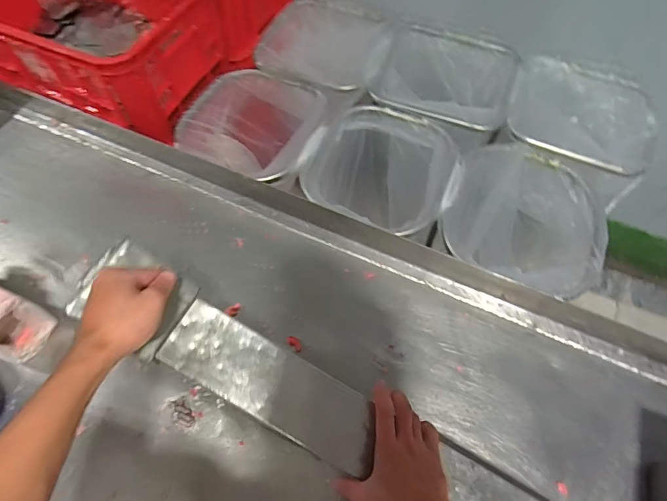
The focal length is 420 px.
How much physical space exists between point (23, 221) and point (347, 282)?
2.331 feet

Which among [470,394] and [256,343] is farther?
[470,394]

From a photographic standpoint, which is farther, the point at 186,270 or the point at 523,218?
the point at 523,218

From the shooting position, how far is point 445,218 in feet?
2.701

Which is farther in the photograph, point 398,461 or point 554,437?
point 554,437

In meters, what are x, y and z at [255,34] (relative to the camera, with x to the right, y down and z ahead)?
(-0.209, -0.575, 1.118)

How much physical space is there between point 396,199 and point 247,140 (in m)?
0.438

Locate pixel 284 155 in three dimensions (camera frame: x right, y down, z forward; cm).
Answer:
(-10.7, -20.6, 90.9)

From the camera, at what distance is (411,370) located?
2.356 ft

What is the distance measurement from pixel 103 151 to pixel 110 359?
0.727 meters

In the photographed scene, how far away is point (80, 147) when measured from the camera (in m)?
0.972

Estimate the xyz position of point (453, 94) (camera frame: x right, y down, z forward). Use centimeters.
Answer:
(31.6, -41.1, 110.4)

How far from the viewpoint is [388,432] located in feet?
1.654

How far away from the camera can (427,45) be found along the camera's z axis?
3.657ft

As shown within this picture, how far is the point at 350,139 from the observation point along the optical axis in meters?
1.056

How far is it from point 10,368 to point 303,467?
0.530 meters

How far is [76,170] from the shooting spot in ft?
3.131

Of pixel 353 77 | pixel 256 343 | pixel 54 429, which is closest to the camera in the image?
pixel 54 429

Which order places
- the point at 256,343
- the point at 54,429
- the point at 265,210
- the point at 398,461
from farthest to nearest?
1. the point at 265,210
2. the point at 256,343
3. the point at 398,461
4. the point at 54,429

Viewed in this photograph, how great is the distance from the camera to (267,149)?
1.192 metres

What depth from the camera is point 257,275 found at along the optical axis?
80.8 cm

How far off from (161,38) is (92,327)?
0.727 metres

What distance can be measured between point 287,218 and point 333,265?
15.7cm
